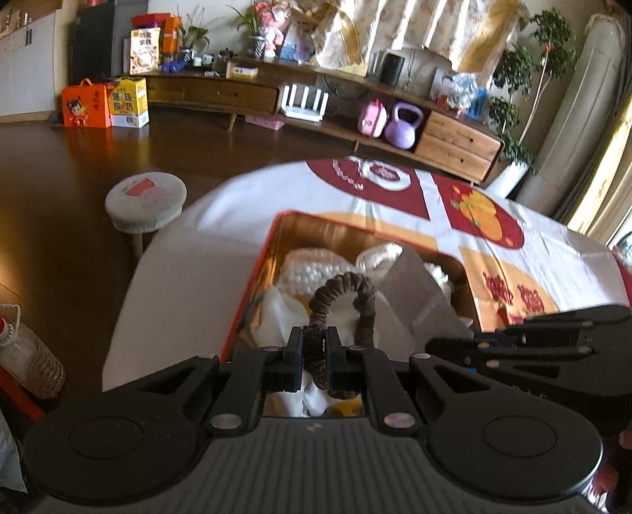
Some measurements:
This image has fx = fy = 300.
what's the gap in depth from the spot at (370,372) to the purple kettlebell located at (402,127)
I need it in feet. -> About 5 ft.
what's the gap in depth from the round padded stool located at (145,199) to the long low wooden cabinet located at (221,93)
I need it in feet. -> About 2 ft.
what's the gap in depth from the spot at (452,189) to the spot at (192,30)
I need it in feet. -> About 3 ft.
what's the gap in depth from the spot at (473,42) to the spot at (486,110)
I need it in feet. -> About 1 ft.
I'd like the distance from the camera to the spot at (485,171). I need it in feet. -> About 5 ft.
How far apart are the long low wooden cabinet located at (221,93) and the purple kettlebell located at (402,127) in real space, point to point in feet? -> About 4 ft.
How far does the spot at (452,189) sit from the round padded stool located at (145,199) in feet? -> About 3 ft.
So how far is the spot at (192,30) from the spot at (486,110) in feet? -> About 7 ft.
